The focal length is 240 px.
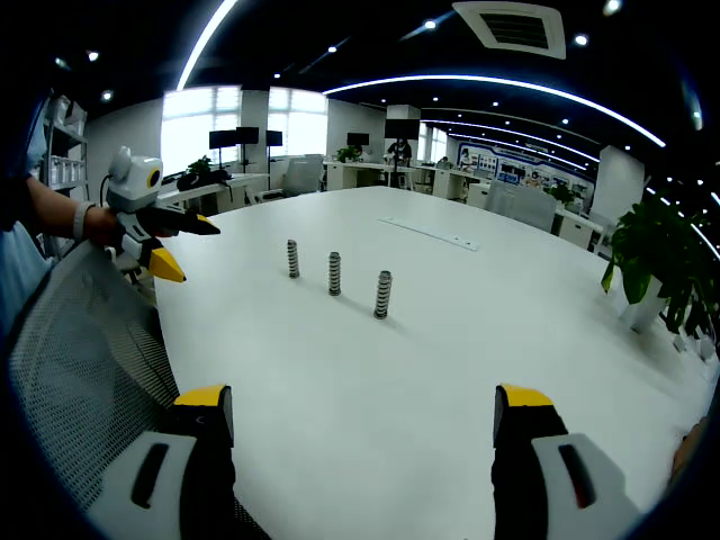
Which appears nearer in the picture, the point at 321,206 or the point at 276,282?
the point at 276,282

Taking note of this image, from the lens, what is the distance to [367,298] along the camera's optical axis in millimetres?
320

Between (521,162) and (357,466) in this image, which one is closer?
(357,466)

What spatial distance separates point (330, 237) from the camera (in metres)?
0.512

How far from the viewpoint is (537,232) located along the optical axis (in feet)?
2.491

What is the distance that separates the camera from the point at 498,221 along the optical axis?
80.9 cm

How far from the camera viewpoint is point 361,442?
0.149 m

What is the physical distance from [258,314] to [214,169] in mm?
4726

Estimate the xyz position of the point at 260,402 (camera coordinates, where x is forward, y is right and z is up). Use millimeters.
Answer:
(170, -90, -109)

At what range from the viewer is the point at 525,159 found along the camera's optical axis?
17.461 ft

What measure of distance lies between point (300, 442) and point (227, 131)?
483.4 centimetres

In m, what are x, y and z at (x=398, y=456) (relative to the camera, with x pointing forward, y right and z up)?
(0.139, 0.026, -0.134)

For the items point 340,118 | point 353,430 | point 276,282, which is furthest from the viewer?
point 340,118

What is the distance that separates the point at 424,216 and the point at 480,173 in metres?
6.578

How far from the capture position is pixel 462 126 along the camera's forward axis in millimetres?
5951

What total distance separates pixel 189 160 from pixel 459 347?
486.9 cm

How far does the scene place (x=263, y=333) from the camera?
245 millimetres

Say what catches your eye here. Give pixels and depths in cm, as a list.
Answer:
- springs (334,273): 30.8 cm
